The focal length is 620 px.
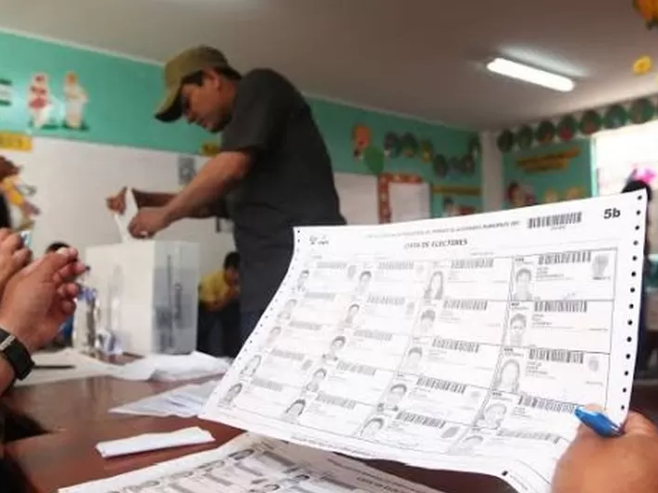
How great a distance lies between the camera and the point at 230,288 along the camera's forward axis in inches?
173

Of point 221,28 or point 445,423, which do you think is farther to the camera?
point 221,28

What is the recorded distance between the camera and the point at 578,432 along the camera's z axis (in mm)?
390

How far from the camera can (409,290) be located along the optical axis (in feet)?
1.86

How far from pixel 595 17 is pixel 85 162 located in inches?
129

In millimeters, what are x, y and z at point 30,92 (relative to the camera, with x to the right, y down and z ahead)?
(-1789, -923, 3775)

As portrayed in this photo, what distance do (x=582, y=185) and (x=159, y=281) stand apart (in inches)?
212

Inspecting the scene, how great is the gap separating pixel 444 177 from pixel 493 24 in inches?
105

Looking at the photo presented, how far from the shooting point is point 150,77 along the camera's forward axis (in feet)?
14.1

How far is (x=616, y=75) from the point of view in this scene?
477 cm

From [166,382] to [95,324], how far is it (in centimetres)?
72

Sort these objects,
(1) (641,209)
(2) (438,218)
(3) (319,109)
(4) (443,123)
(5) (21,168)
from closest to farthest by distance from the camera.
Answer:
(1) (641,209) < (2) (438,218) < (5) (21,168) < (3) (319,109) < (4) (443,123)

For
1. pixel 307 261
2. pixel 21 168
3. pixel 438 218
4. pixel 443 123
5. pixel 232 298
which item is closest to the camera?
pixel 438 218

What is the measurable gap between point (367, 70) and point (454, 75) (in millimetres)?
687

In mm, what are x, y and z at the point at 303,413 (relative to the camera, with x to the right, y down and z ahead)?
(-22, 146, 540)

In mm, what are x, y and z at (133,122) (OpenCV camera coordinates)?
(-1310, -830, 4189)

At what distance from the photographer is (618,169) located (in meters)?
5.84

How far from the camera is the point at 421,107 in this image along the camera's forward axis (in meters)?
5.66

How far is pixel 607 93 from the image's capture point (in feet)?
17.4

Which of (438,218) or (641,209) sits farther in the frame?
(438,218)

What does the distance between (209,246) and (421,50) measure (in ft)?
6.66

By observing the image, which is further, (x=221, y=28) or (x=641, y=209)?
(x=221, y=28)

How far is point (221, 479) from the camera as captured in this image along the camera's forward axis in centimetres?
56
